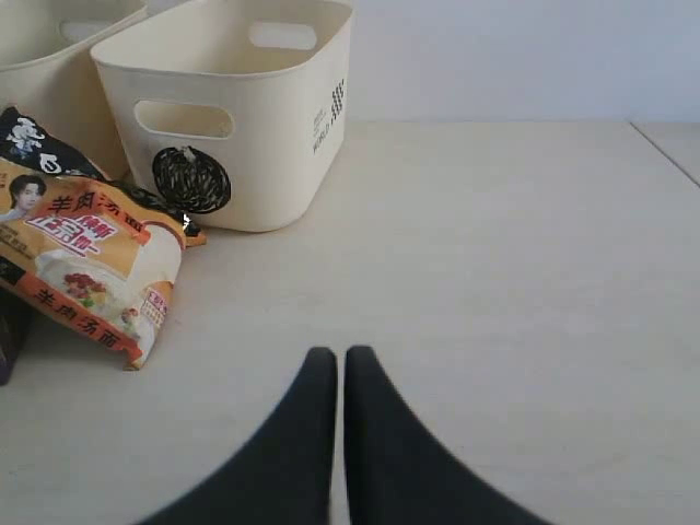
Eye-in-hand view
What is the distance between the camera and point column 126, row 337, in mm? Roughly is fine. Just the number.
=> 338
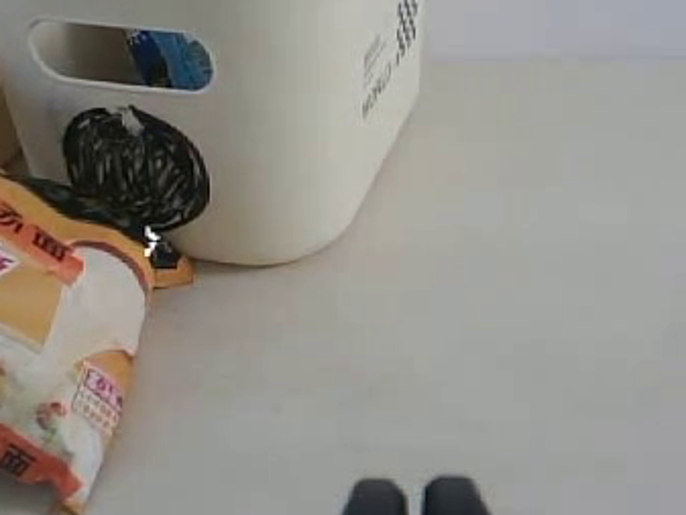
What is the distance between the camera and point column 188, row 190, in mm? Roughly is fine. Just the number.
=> 447
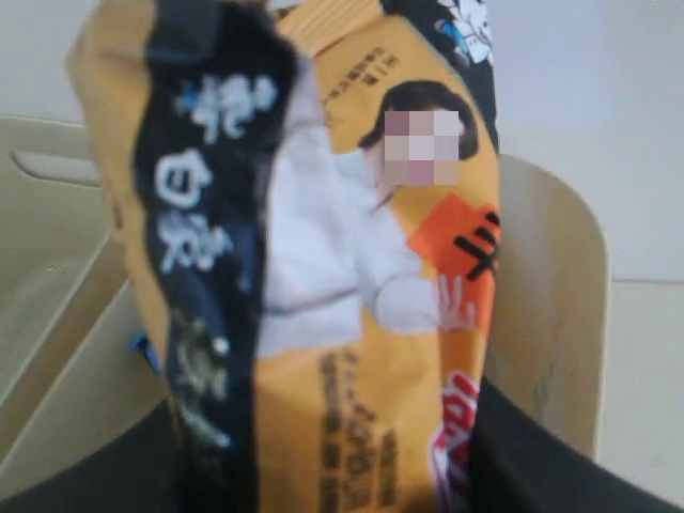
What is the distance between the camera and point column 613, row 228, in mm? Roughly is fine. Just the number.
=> 304
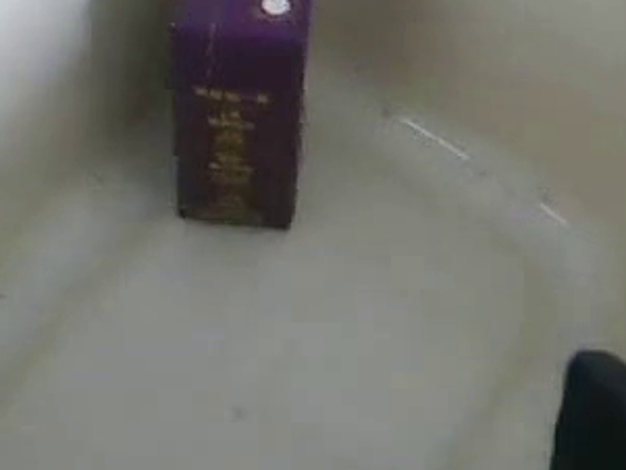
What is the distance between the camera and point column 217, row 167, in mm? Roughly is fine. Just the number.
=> 261
